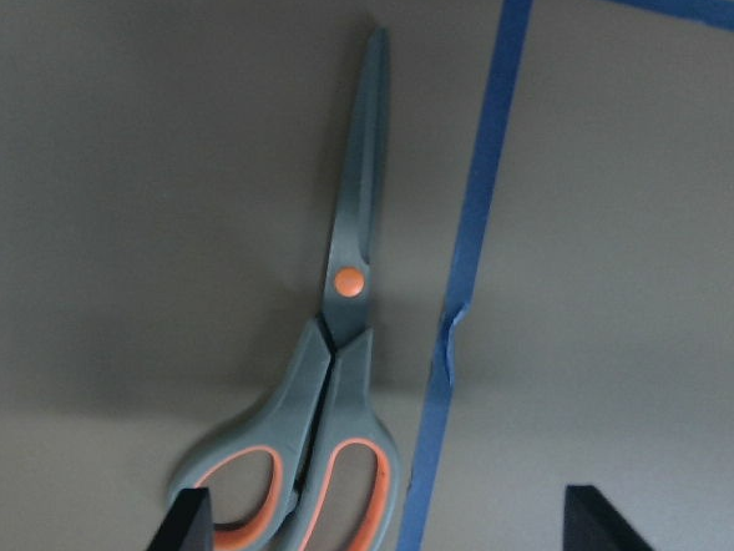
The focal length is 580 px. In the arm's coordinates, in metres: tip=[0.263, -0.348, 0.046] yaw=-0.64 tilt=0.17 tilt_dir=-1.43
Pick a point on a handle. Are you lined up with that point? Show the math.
Handle: pixel (348, 423)
Spot straight below the gripper: (358, 428)
Error right in the image ~ -0.004 m
Error up in the image ~ 0.002 m
Image right, in the arm's axes = (cos(yaw), sin(yaw)) = (cos(-0.64), sin(-0.64)) = (0.802, -0.597)
Image up, in the arm's axes = (-sin(yaw), cos(yaw)) = (0.597, 0.802)
Move = error right * image right + error up * image up = -0.004 * (0.802, -0.597) + 0.002 * (0.597, 0.802) = (-0.002, 0.004) m
Target = tip + move = (0.263, -0.348) + (-0.002, 0.004) = (0.261, -0.344) m
Distance to move = sqrt((-0.002)**2 + 0.004**2) = 0.004 m
Lined up (within 0.02 m)? 0.004 < 0.02, so yes
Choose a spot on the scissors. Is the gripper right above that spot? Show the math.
Scissors: pixel (317, 415)
Spot straight below the gripper: (358, 428)
Error right in the image ~ -0.015 m
Error up in the image ~ 0.004 m
Image right, in the arm's axes = (cos(yaw), sin(yaw)) = (cos(-0.64), sin(-0.64)) = (0.802, -0.597)
Image up, in the arm's axes = (-sin(yaw), cos(yaw)) = (0.597, 0.802)
Move = error right * image right + error up * image up = -0.015 * (0.802, -0.597) + 0.004 * (0.597, 0.802) = (-0.010, 0.012) m
Target = tip + move = (0.263, -0.348) + (-0.010, 0.012) = (0.253, -0.336) m
Distance to move = sqrt((-0.010)**2 + 0.012**2) = 0.016 m
Lined up (within 0.02 m)? 0.016 < 0.02, so yes
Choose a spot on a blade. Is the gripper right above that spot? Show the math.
Blade: pixel (348, 282)
Spot straight below the gripper: (358, 428)
Error right in the image ~ -0.004 m
Error up in the image ~ 0.052 m
Image right, in the arm's axes = (cos(yaw), sin(yaw)) = (cos(-0.64), sin(-0.64)) = (0.802, -0.597)
Image up, in the arm's axes = (-sin(yaw), cos(yaw)) = (0.597, 0.802)
Move = error right * image right + error up * image up = -0.004 * (0.802, -0.597) + 0.052 * (0.597, 0.802) = (0.028, 0.044) m
Target = tip + move = (0.263, -0.348) + (0.028, 0.044) = (0.291, -0.304) m
Distance to move = sqrt(0.028**2 + 0.044**2) = 0.052 m
Lined up (within 0.02 m)? 0.052 >= 0.02, so no
